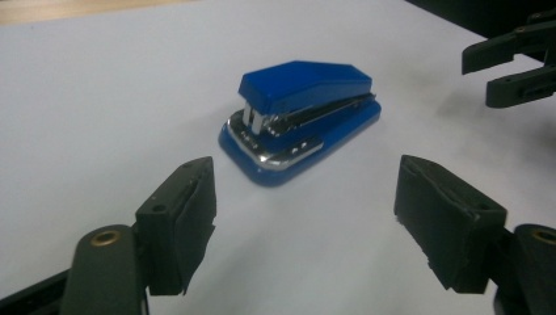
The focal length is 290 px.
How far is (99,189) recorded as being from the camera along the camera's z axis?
0.152m

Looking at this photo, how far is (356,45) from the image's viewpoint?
33.1cm

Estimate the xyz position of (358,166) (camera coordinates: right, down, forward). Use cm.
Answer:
(5.7, 0.6, 20.1)

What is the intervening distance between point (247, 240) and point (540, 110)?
1.178 feet

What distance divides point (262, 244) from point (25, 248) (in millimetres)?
108

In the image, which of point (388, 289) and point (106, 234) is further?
point (388, 289)

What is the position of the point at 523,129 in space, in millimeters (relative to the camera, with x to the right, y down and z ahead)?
(242, -28, 278)

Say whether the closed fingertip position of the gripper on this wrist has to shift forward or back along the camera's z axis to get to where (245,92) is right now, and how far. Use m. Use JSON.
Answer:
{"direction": "forward", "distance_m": 0.036}

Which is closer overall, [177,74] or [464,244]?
[464,244]

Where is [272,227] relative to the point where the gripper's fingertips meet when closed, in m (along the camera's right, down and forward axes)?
(-0.013, 0.031, 0.044)

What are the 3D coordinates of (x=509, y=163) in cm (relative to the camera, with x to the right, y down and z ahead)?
(19.5, 0.5, 23.8)

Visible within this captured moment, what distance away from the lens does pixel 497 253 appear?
6.6cm

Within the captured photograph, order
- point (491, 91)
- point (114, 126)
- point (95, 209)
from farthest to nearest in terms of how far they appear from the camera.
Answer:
1. point (491, 91)
2. point (114, 126)
3. point (95, 209)

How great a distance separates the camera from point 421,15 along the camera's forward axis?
0.450 meters

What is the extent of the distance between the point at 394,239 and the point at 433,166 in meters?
0.092

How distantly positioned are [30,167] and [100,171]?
1.36 inches

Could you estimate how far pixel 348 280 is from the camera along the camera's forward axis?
14.6cm

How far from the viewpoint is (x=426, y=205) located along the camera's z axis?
0.082m

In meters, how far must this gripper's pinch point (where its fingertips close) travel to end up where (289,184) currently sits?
0.066

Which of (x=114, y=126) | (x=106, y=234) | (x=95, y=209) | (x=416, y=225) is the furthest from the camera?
(x=114, y=126)

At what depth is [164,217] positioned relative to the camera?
65mm

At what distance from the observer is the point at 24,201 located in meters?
0.140

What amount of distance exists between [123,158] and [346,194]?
138 millimetres

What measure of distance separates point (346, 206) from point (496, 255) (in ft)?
0.364

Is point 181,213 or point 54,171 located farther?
point 54,171

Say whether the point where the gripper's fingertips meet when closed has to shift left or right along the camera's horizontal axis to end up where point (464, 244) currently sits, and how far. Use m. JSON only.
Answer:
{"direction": "right", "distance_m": 0.036}

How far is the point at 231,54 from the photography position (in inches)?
10.45
